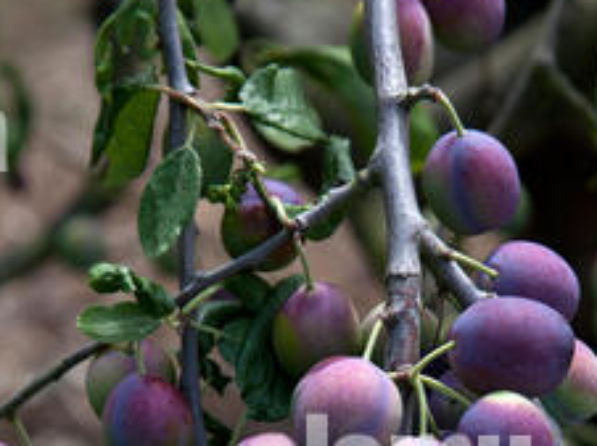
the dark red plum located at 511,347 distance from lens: 29.1 inches
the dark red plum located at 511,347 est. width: 1.2 inches
